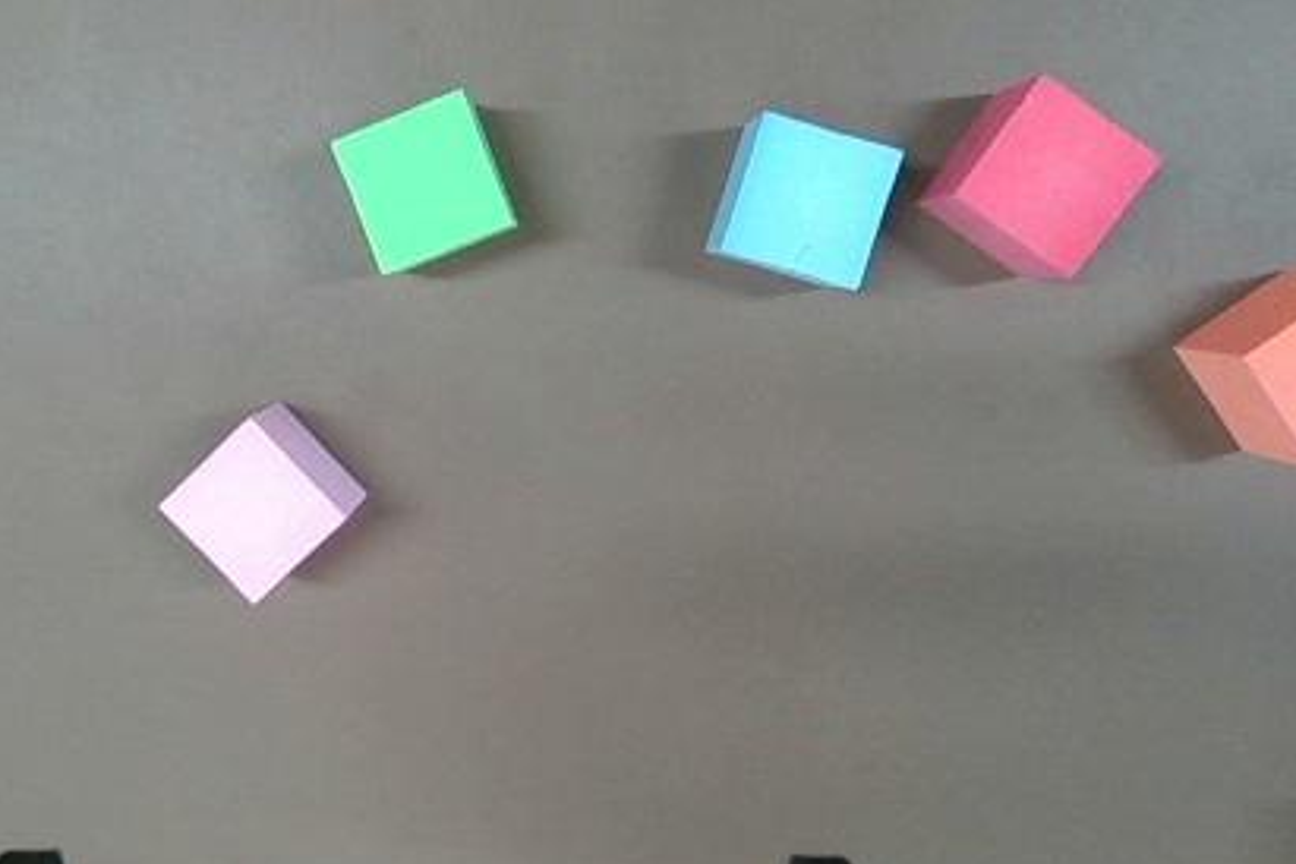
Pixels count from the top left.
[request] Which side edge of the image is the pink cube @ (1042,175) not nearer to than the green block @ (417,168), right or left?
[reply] Left
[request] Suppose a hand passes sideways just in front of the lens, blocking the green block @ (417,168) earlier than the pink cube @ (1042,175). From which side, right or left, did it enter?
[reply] Left
